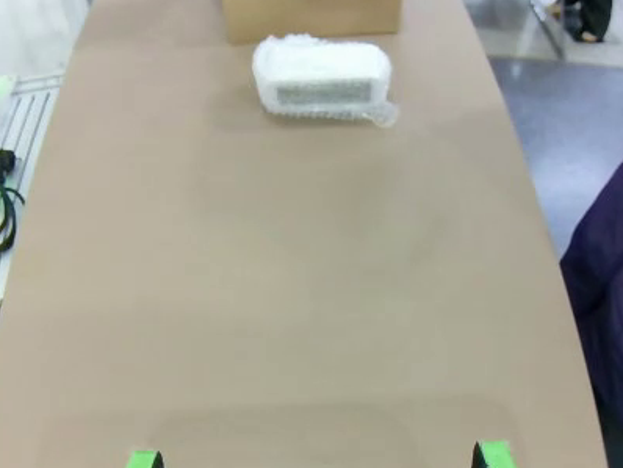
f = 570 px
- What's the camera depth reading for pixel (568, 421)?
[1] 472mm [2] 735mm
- 1
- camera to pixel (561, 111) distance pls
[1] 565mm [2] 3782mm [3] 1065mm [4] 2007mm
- 4
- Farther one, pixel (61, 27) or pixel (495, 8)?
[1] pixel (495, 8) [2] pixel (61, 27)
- 1
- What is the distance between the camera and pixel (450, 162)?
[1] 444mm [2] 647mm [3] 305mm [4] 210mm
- 2
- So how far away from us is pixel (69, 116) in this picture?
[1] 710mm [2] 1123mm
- 1
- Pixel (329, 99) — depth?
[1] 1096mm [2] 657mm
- 2
